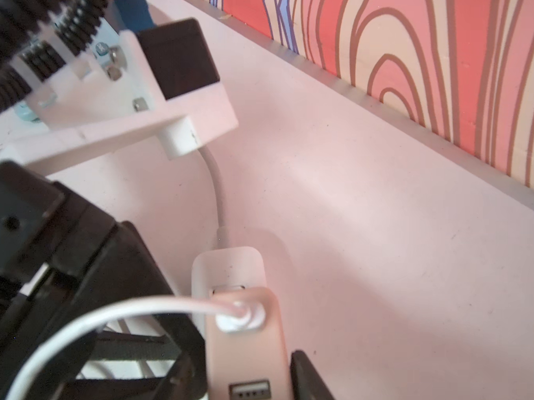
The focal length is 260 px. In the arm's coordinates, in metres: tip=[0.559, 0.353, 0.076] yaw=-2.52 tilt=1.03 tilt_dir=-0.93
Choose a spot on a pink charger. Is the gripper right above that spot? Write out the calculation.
Pink charger: at (249, 372)
Going straight down, the gripper lands at: (245, 365)
Gap right in the image ≈ 0.001 m
Gap up in the image ≈ -0.003 m
Image right, in the arm's axes = (cos(yaw), sin(yaw)) = (cos(-2.52), sin(-2.52)) = (-0.813, -0.582)
Image up, in the arm's axes = (-sin(yaw), cos(yaw)) = (0.582, -0.813)
Move = gap right × image right + gap up × image up = 0.001 × (-0.813, -0.582) + (-0.003) × (0.582, -0.813) = (-0.003, 0.002) m
Target = tip + move = (0.559, 0.353) + (-0.003, 0.002) = (0.556, 0.355) m
Distance to move = √((-0.003)² + 0.002²) = 0.004 m
Lined up (within 0.02 m)? 0.004 < 0.02, so yes
